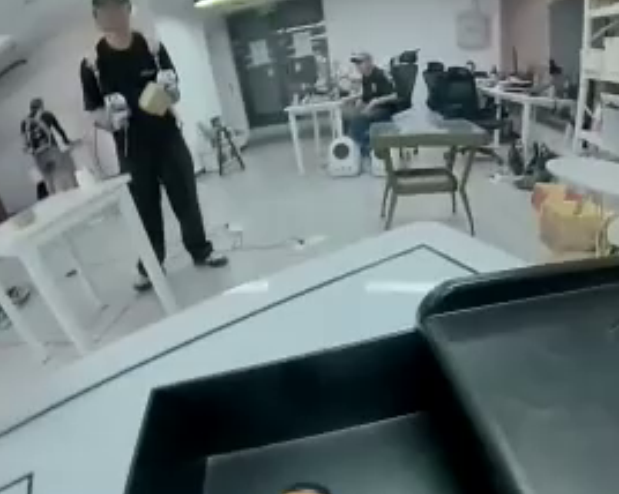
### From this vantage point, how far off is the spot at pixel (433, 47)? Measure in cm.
566.1 centimeters

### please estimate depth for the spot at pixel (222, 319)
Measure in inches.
11.4 inches

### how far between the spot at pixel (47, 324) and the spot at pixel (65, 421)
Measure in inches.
101.6 inches

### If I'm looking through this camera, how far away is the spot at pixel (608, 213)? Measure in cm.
174.3 centimeters

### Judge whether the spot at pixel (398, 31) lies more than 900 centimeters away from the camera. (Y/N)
N

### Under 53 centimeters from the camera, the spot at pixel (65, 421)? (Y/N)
Y

